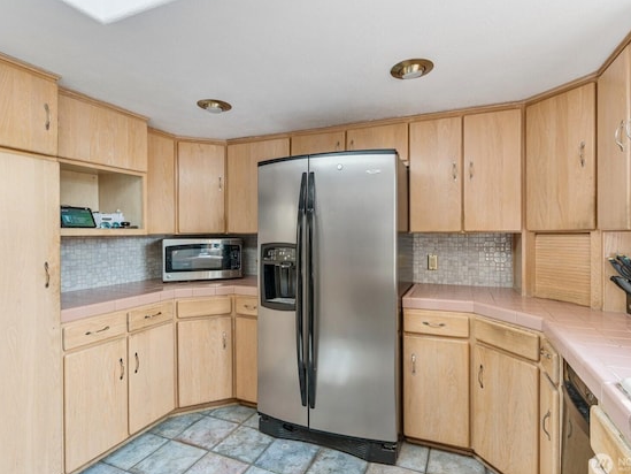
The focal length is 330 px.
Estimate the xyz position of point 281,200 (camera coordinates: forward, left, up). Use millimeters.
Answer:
(2039, 208, 224)

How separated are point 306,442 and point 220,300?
43.8 inches

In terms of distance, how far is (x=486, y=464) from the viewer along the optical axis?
1.78 metres

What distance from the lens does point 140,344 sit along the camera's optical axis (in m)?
2.13

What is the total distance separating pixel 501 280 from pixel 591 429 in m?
1.39

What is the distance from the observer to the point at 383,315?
1.80m

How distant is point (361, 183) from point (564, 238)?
1198 millimetres

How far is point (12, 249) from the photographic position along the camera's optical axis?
1.53 m

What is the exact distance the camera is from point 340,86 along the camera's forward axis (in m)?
1.78

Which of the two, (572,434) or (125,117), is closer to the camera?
(572,434)

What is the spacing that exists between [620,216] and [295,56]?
5.13ft

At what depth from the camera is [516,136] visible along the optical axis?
1948 millimetres

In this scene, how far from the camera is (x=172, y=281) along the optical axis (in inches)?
101

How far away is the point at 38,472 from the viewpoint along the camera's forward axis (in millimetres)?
1611

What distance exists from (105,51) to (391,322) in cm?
187

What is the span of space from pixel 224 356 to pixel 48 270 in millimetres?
1265

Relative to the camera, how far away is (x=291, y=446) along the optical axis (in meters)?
2.03

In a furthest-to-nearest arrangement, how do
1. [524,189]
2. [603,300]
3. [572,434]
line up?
[524,189] > [603,300] > [572,434]

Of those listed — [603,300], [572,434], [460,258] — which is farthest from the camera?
[460,258]

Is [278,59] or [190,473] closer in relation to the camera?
[278,59]

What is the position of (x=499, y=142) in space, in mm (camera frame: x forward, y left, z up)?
(1987, -1142, 588)

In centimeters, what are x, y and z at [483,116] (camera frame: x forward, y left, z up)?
(202, -106, 76)

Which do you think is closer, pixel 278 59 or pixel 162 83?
pixel 278 59
